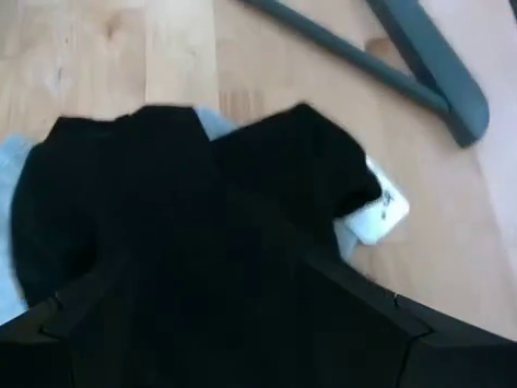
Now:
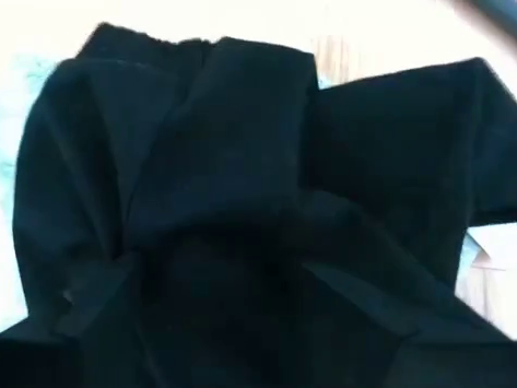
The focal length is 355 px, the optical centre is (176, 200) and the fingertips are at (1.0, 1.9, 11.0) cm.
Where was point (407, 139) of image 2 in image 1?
[273, 162]
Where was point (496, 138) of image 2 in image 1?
[329, 154]
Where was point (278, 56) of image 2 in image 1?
[175, 115]
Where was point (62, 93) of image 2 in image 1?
[37, 165]
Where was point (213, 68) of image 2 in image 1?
[132, 130]
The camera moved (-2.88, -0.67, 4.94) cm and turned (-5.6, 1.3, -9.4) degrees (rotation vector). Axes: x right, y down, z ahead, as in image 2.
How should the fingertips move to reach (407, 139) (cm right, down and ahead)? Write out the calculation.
In image 1: (273, 162)
Lens distortion: small
With the camera's turn undone = (273, 162) rotated by (5.6, -1.3, 9.4) degrees = (273, 143)
Shift in x = 273 - 407 = -134 px
Pixels from centre = 273 - 176 = 97 px
Depth = (focal length * move right - pixels from centre * move ahead) / shift = (355 * (-2.88) - 97 * 4.94) / (-134) = (-1022.4 - 479.18) / (-134) = -1501.58 / (-134) = 11.2 cm
Right of the camera = (x - centre x) * depth / focal length = (407 - 176) * 11.2 / 355 = 7.3 cm
Down from the camera = (y - centre y) * depth / focal length = (139 - 200) * 11.2 / 355 = -1.9 cm
From the fingertips = (right, down, depth) - fingertips = (7.3, -1.9, 11.2) - (1.0, 1.9, 11.0) = (6.3, -3.8, 0.2) cm
Would the fingertips close on that exact spot? no
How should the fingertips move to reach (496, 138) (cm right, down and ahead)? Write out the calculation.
In image 1: (329, 154)
Lens distortion: small
With the camera's turn undone = (329, 154) rotated by (5.6, -1.3, 9.4) degrees = (330, 144)
Shift in x = 330 - 496 = -166 px
Pixels from centre = 330 - 176 = 154 px
Depth = (focal length * move right - pixels from centre * move ahead) / shift = (355 * (-2.88) - 154 * 4.94) / (-166) = (-1022.4 - 760.76) / (-166) = -1783.16 / (-166) = 10.7 cm
Right of the camera: about 9.8 cm
Down from the camera: about -1.9 cm
From the fingertips = (right, down, depth) - fingertips = (9.8, -1.9, 10.7) - (1.0, 1.9, 11.0) = (8.8, -3.8, -0.3) cm
Would the fingertips close on that exact spot? no
